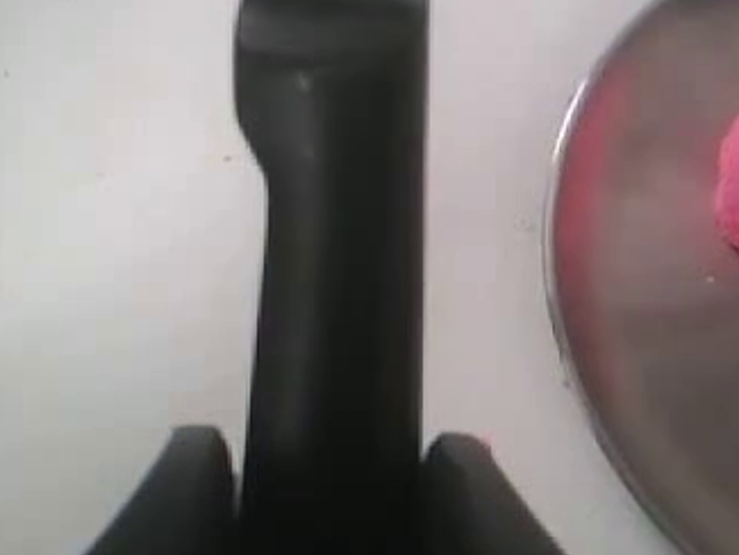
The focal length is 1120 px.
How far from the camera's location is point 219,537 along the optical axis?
3.85 inches

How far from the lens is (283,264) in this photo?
112 mm

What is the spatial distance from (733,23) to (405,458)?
14.07 inches

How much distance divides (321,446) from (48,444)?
0.959ft

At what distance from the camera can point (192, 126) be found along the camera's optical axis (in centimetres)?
42.4

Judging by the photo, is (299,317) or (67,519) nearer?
(299,317)

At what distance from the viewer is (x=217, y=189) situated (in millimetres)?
413

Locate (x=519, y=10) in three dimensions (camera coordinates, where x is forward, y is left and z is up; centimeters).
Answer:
(44.0, -5.9, 10.5)

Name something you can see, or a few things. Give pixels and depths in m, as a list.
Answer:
- black knife (335, 226): 0.111 m
- white desk (30, 112): 0.427 m
- round steel plate (715, 456): 0.359 m

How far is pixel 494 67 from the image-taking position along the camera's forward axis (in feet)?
1.414

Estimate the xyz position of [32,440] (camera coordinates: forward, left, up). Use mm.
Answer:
(379, 114, -55)

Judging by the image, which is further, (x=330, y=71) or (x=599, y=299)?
(x=599, y=299)

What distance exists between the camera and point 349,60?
0.372ft

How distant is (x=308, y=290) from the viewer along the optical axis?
110 millimetres

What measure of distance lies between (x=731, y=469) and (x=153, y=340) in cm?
19.6

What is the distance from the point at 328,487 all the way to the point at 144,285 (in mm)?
302

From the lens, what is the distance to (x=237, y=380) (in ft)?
1.262
